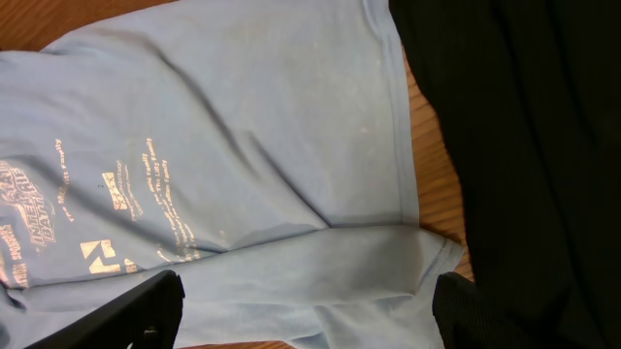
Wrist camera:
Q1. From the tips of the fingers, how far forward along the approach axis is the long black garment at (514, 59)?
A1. Approx. 0.157 m

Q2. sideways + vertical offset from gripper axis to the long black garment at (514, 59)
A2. Right 0.141 m, up 0.053 m

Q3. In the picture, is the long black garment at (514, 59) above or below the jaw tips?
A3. Above

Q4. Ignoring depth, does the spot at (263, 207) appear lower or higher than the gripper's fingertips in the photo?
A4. Higher

